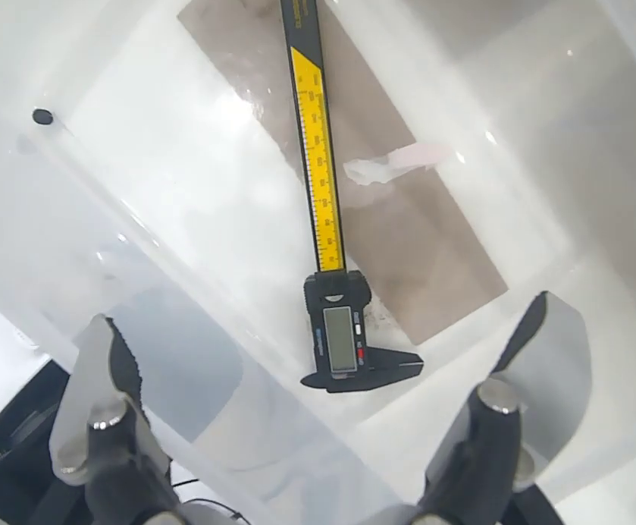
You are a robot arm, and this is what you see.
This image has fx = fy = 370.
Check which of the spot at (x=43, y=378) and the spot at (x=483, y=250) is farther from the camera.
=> The spot at (x=43, y=378) is farther.
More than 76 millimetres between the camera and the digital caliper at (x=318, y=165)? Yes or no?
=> yes
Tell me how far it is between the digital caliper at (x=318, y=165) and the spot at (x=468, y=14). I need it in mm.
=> It's about 85 millimetres.
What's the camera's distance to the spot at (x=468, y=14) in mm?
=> It's 153 millimetres away.
